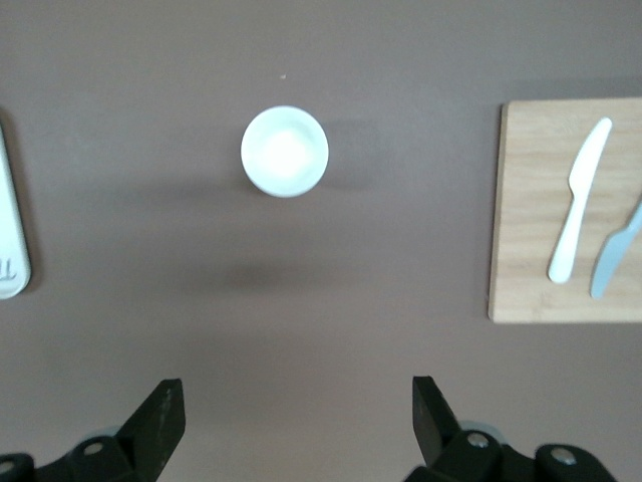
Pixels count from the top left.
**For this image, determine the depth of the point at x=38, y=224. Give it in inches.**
17.3 in

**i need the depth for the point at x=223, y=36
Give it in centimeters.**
39.7 cm

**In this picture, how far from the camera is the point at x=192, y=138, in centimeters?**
41.6 cm

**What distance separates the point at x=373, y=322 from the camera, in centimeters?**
44.9 cm

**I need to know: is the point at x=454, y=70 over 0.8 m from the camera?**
no

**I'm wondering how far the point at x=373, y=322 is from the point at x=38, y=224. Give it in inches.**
15.7 in

